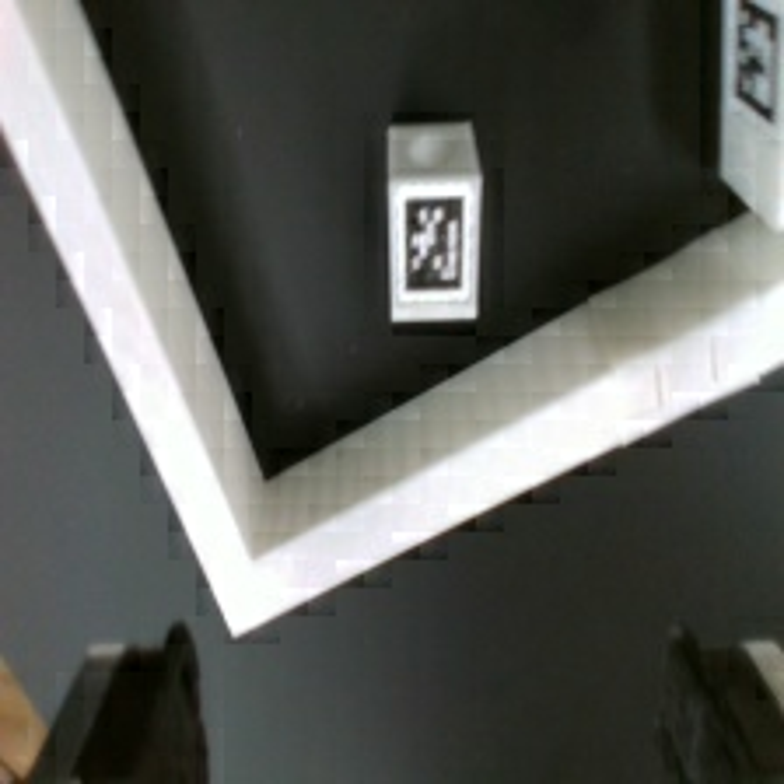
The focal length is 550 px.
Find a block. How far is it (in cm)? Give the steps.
Position in the image: (435, 169)
Edges: (390, 222), (477, 222)
Span in pixels = 477 − 390 = 87 px
True span ≈ 2.9 cm
Distance = focal length × true span ÷ span in pixels = 550 × 2.9 ÷ 87 = 18.3 cm
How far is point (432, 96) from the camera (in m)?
0.20
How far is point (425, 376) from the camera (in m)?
0.24
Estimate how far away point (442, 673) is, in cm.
30.3
